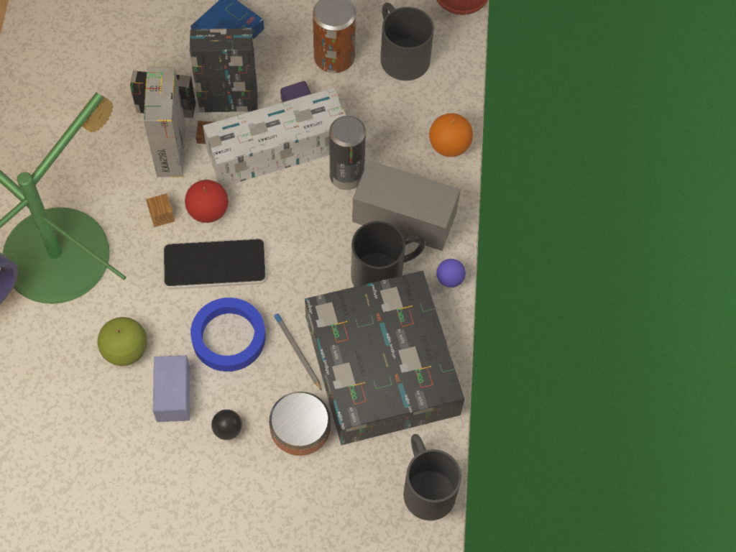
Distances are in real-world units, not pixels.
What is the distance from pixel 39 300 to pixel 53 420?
7.23 inches

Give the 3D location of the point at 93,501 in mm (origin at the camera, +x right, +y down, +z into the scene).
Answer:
(-373, 307, 1817)

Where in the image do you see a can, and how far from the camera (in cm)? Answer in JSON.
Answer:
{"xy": [346, 152], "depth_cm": 193.4}

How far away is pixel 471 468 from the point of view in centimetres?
273.6

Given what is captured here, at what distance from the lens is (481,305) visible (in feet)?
9.511

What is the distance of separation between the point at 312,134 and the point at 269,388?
389 mm

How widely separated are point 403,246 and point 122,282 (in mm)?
421

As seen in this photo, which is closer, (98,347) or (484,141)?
(98,347)

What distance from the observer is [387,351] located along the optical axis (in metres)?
1.852

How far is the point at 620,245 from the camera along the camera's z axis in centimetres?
297.1

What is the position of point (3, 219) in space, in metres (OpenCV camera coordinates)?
(-0.488, -0.076, 1.788)

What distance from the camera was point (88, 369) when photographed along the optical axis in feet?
6.236

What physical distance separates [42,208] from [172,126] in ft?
0.721

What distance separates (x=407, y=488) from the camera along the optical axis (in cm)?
176.6

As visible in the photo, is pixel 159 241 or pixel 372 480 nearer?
pixel 372 480

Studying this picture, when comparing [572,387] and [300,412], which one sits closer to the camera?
[300,412]

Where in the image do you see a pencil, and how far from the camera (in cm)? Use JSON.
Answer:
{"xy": [297, 350], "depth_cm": 191.3}

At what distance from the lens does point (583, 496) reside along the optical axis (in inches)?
106.95

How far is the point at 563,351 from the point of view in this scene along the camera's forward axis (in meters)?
2.855
